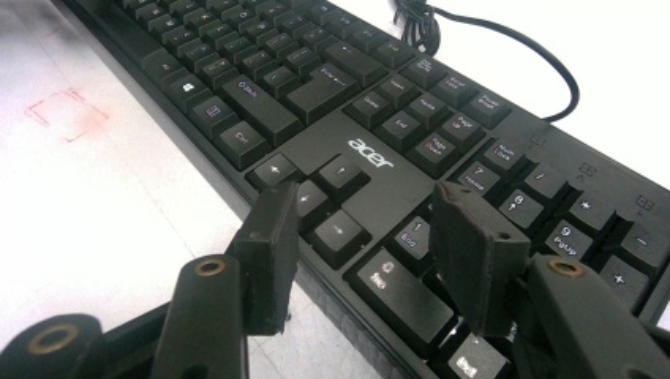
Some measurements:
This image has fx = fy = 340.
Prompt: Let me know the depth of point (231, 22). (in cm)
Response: around 20.8 cm

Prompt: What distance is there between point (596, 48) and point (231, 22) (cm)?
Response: around 24.6 cm

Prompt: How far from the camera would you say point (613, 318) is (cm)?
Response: around 5.2 cm

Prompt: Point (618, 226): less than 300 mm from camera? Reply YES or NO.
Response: YES

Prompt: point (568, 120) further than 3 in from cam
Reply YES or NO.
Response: YES

